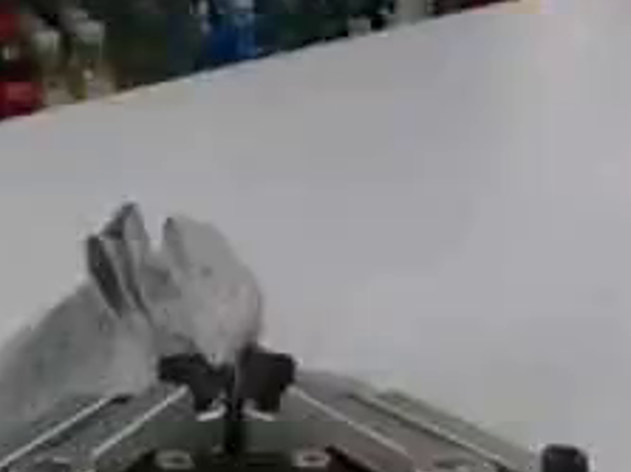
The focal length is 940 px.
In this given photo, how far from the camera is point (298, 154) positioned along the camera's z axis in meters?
0.518

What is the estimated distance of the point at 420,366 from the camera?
1.219ft

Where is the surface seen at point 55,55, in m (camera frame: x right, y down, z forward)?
(-0.378, -0.261, 1.301)

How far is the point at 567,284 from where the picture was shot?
422mm

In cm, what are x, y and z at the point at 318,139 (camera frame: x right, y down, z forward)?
(0.0, -5.5, 53.2)

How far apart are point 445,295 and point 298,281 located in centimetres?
6.2

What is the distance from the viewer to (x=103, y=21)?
138.9 cm

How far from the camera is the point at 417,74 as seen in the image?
2.019ft

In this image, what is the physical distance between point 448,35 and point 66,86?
2.650 ft

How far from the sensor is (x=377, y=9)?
1606 mm

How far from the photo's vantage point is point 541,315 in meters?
0.401

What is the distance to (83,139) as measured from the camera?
1.728 ft

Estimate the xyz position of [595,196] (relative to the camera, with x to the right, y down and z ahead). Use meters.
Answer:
(0.135, -0.021, 0.487)

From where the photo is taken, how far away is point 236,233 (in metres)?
0.448
